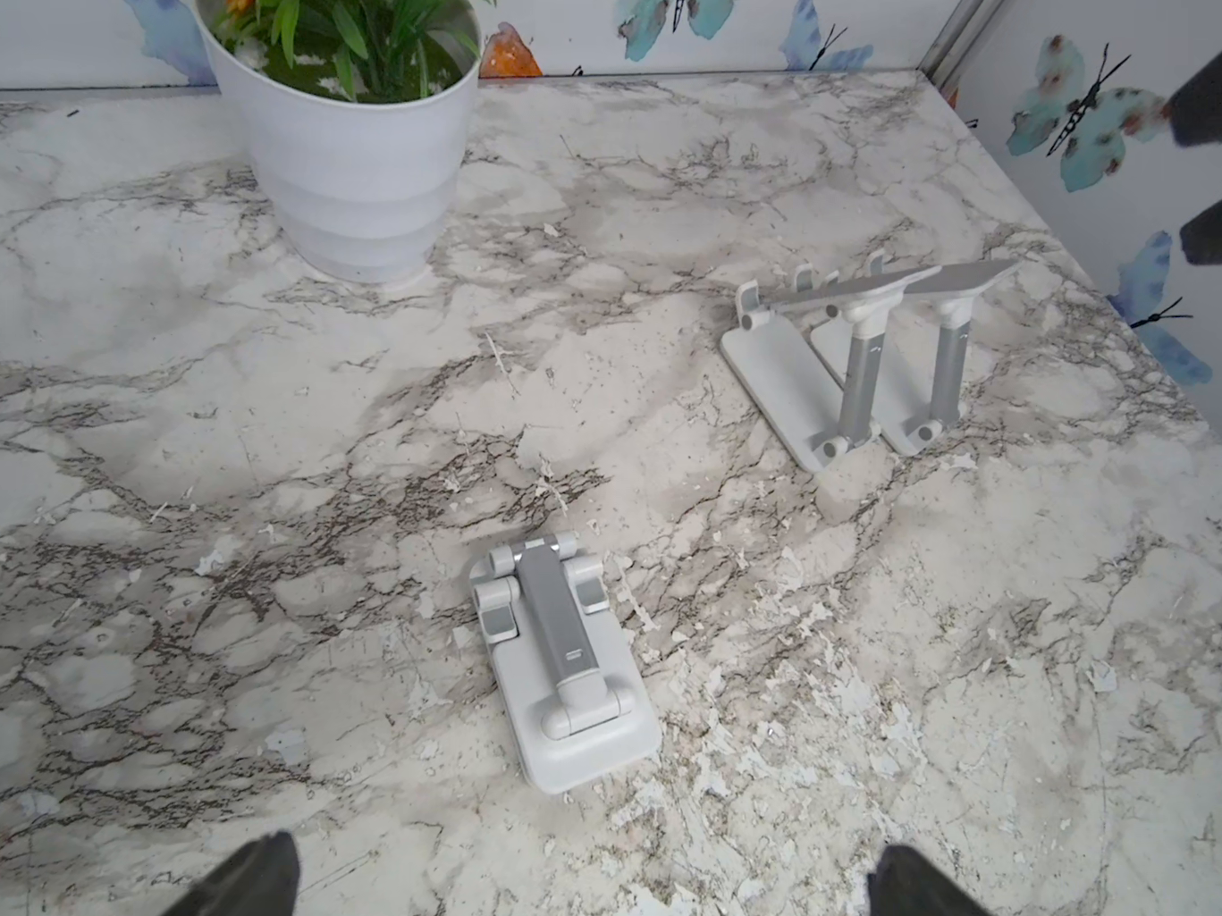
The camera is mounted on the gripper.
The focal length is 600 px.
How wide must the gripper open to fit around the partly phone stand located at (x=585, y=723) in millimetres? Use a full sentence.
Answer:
Side to side, the width of the partly phone stand located at (x=585, y=723) is about 66 mm.
